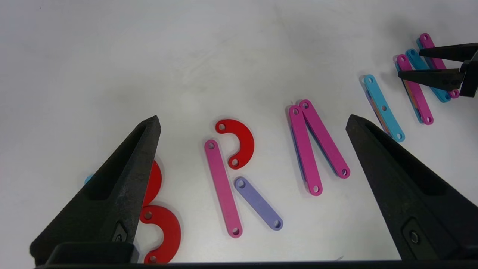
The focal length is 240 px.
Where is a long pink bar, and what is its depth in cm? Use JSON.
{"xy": [297, 121], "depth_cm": 34.3}
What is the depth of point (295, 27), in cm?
38.6
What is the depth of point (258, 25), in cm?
37.1
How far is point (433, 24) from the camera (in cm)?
46.0
